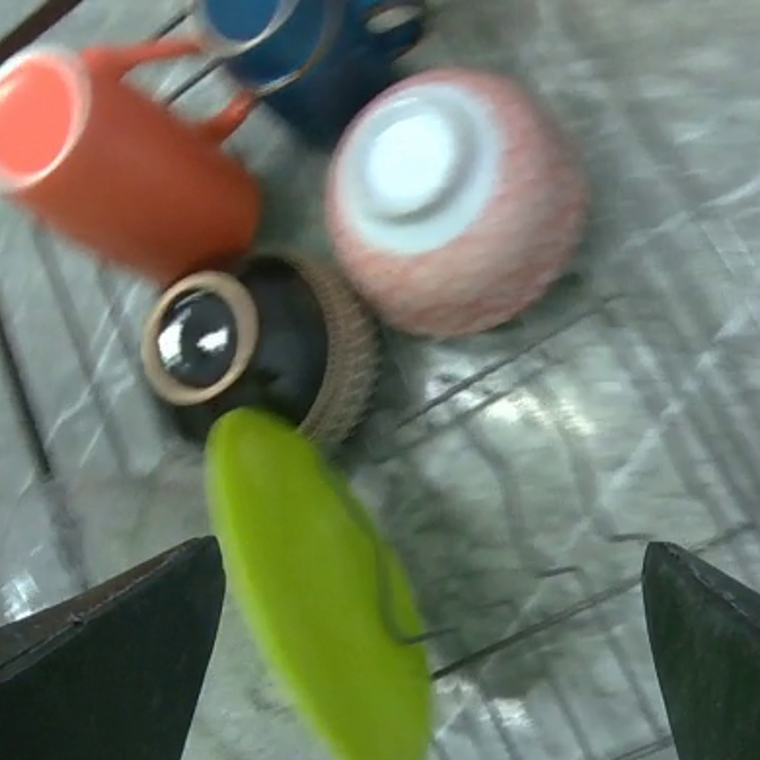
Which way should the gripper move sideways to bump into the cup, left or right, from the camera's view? Left
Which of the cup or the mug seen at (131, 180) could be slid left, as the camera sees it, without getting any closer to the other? The mug
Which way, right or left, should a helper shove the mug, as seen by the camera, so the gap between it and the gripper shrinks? Right
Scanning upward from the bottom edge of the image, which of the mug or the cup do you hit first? The cup
